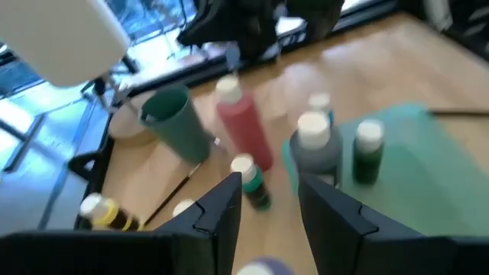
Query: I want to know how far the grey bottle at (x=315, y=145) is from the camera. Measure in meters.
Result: 0.221 m
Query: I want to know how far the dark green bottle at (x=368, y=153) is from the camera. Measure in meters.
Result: 0.279 m
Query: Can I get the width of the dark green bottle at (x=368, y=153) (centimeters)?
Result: 3.1 cm
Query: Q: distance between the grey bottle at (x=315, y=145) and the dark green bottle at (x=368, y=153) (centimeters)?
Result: 9.6 cm
